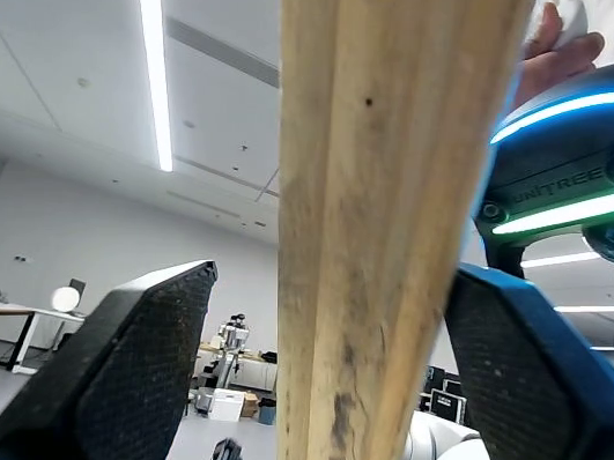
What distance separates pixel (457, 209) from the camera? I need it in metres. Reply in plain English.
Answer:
Along the camera's viewing axis, pixel (457, 209) is 0.071 metres out.
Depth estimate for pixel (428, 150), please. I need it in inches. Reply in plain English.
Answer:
The z-distance from the camera to pixel (428, 150) is 2.5 inches.
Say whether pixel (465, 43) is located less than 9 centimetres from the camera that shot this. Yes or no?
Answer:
Yes.
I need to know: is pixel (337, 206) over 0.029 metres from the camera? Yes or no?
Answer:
Yes.
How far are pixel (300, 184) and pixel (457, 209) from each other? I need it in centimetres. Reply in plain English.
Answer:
The estimated distance from pixel (457, 209) to pixel (300, 184) is 3.2 centimetres.
